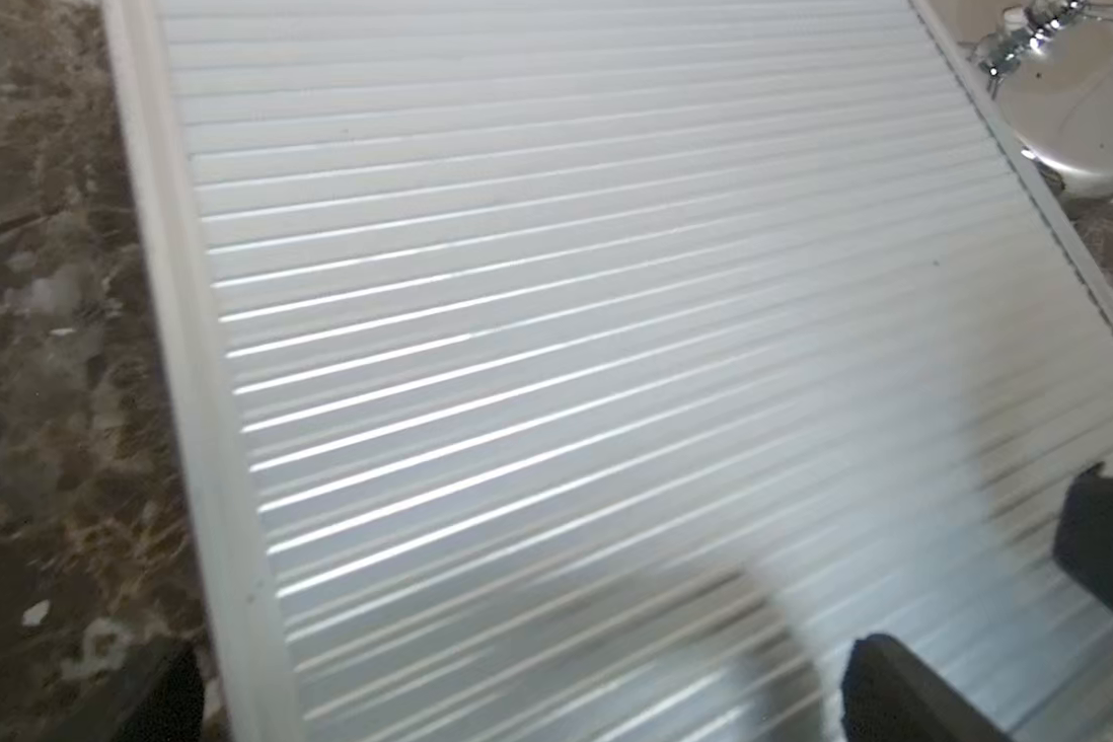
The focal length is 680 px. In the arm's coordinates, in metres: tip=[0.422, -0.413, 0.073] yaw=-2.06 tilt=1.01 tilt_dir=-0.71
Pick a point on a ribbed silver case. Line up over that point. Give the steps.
Ribbed silver case: at (553, 208)
Where the gripper would land: (518, 675)
Gap right in the picture ≈ 0.004 m
Gap up in the picture ≈ 0.069 m
Picture right, in the arm's axes = (cos(yaw), sin(yaw)) = (cos(-2.06), sin(-2.06)) = (-0.470, -0.883)
Picture up, in the arm's axes = (-sin(yaw), cos(yaw)) = (0.883, -0.470)
Move = gap right × picture right + gap up × picture up = 0.004 × (-0.470, -0.883) + 0.069 × (0.883, -0.470) = (0.059, -0.036) m
Goal = tip + move = (0.422, -0.413) + (0.059, -0.036) = (0.481, -0.449) m
Length of the move = √(0.059² + (-0.036)²) = 0.069 m
Lined up already (within 0.02 m)? 0.069 ≥ 0.02, so no
